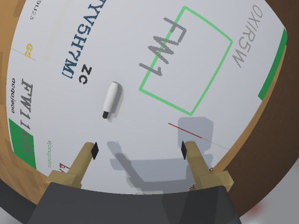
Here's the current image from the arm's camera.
From the lens, pixel 110,2 is about 101 millimetres away.
Pixel 217,117 appears at a camera distance of 160 millimetres.
The distance separating the plug seen at 110,98 and pixel 110,2 is roughly 103 millimetres.
The plug seen at 110,98 sits 132 millimetres from the camera.
Pixel 96,48 lies at roughly 121 millimetres from the camera.
The range from the camera to pixel 9,79 is 122 millimetres.
